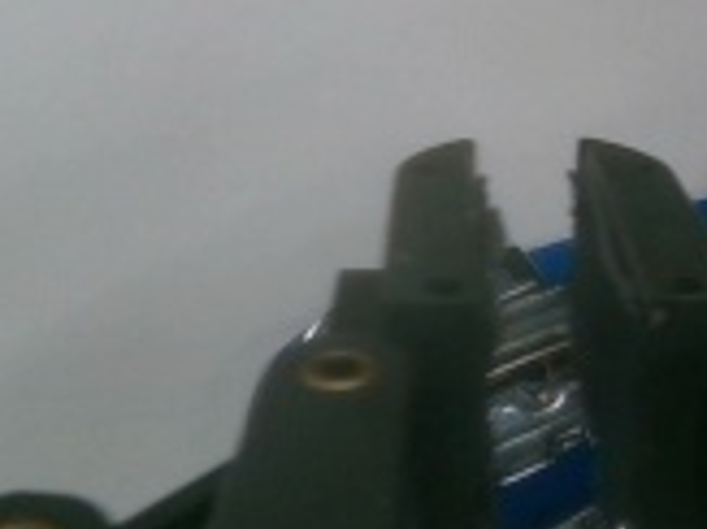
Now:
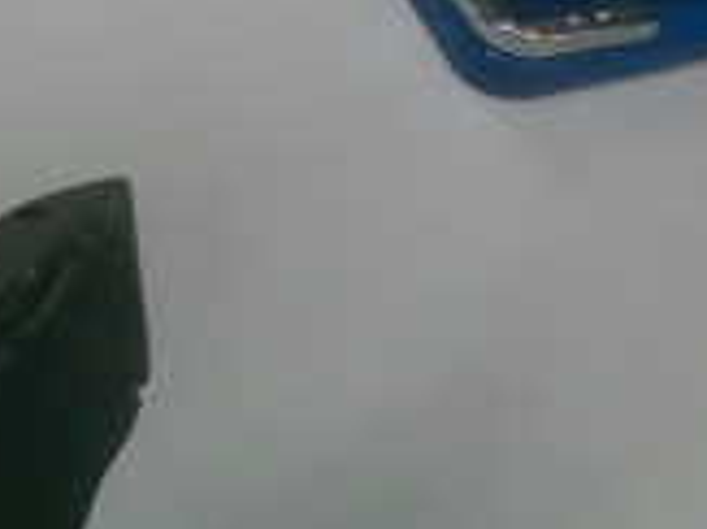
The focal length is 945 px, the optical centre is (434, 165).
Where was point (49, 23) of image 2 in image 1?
out of view
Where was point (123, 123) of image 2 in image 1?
out of view
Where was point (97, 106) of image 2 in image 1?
out of view
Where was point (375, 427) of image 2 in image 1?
out of view
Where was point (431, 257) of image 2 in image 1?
out of view
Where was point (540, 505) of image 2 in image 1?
out of view
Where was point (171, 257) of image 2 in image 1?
out of view
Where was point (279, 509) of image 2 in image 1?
out of view
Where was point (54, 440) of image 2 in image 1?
on the gripper
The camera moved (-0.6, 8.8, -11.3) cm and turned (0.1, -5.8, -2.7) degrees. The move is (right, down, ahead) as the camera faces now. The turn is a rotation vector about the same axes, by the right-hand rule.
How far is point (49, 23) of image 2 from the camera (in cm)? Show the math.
Match in image 1: out of view, so can't triangulate
Depth by eye ~ 22.8 cm
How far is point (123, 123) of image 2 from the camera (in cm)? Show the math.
Match in image 1: out of view, so can't triangulate
Depth by eye ~ 20.8 cm
